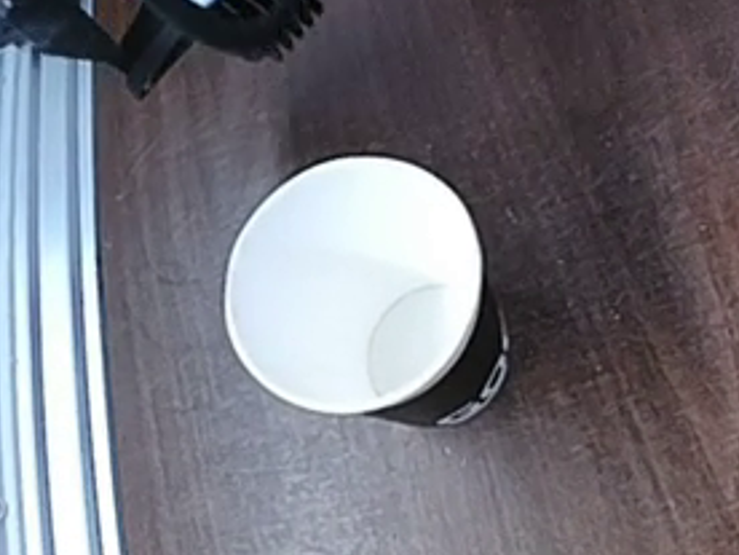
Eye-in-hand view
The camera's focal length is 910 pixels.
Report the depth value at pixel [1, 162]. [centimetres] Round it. About 52 cm
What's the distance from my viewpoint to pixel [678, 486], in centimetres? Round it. About 34 cm
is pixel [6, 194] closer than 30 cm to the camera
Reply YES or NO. NO
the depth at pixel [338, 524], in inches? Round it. About 15 in
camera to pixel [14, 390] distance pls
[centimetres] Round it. About 46 cm
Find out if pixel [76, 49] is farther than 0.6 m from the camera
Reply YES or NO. NO
